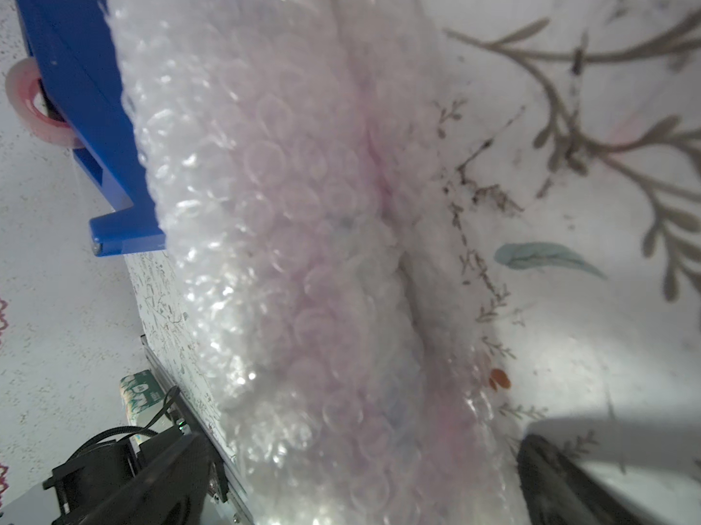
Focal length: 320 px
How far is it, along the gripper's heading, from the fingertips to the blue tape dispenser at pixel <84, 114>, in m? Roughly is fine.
0.15 metres
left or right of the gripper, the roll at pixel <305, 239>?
left
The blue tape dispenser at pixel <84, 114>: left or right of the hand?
left
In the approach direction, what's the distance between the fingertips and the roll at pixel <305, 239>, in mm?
16 millimetres
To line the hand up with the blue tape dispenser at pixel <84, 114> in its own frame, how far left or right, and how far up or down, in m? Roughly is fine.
left: 0.17 metres, then up: 0.08 metres
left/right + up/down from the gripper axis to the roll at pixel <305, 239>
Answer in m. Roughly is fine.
left: 0.02 metres, then up: 0.06 metres
